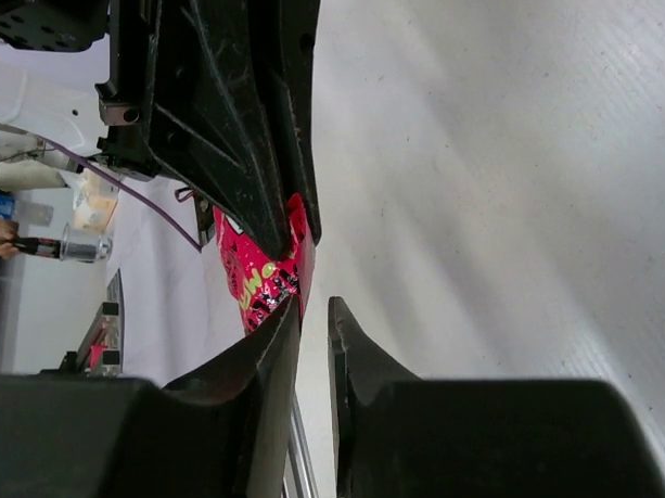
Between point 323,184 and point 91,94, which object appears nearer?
point 323,184

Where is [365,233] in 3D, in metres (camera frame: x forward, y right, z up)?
(0.333, 0.025, 0.012)

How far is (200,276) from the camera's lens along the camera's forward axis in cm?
58.1

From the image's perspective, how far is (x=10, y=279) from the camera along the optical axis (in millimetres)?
2576

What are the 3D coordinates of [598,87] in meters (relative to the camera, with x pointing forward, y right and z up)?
(0.213, 0.134, 0.081)

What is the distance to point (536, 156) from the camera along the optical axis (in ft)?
0.77

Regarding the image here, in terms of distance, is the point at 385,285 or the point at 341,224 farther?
the point at 341,224

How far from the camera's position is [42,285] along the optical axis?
2.65 meters

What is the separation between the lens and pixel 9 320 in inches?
100.37

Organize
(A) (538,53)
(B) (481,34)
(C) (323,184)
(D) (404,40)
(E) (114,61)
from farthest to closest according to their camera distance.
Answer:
(C) (323,184) → (D) (404,40) → (B) (481,34) → (A) (538,53) → (E) (114,61)

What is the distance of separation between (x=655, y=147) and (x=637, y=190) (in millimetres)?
20

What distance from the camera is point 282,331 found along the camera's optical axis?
0.11 metres

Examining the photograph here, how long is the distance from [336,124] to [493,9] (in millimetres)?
154

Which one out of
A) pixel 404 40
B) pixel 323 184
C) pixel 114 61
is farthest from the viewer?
pixel 323 184

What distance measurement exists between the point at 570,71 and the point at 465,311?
0.469ft

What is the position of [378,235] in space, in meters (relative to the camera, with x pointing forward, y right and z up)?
(0.320, 0.034, 0.010)

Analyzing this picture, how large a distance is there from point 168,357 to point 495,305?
0.55 metres

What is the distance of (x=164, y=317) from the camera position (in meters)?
0.68

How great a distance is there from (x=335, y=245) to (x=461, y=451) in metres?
0.33

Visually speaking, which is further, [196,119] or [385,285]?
[385,285]

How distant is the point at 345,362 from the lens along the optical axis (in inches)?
3.39

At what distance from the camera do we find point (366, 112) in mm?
352

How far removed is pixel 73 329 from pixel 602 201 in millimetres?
3134
